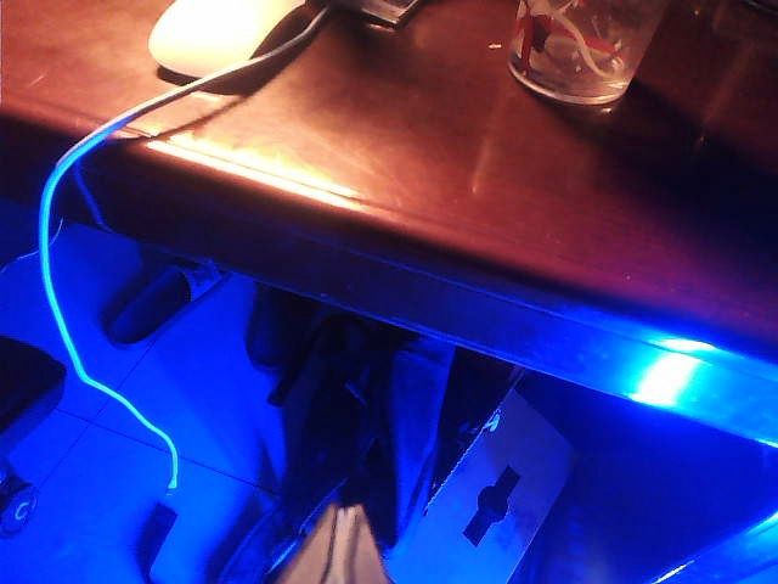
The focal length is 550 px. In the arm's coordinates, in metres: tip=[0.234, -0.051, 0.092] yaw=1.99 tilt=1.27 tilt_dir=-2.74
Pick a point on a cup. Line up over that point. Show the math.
Cup: at (576, 49)
Where the gripper would land: below the image
Offset right in the image ≈ 0.100 m
Offset up in the image ≈ 0.260 m
Image right, in the arm's axes = (cos(yaw), sin(yaw)) = (cos(1.99), sin(1.99)) = (-0.407, 0.913)
Image up, in the arm's axes = (-sin(yaw), cos(yaw)) = (-0.913, -0.407)
Move = offset right · image right + offset up · image up = 0.100 · (-0.407, 0.913) + 0.260 · (-0.913, -0.407) = (-0.278, -0.015) m
Goal = tip + move = (0.234, -0.051) + (-0.278, -0.015) = (-0.044, -0.066) m
Length of the move = √((-0.278)² + (-0.015)²) = 0.278 m
Lined up to begin with (within 0.02 m)? 0.278 ≥ 0.02, so no
